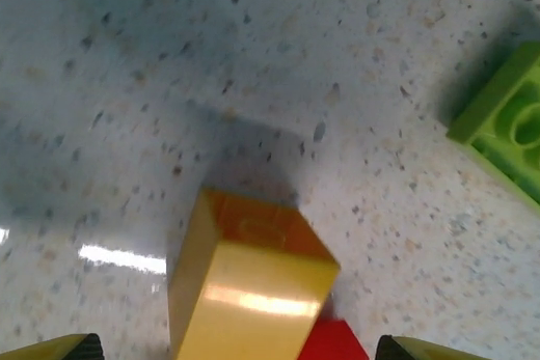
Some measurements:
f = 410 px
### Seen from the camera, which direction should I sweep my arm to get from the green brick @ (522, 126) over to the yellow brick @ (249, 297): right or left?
Left.

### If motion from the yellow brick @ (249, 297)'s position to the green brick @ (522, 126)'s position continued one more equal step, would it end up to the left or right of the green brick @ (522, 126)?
Right.

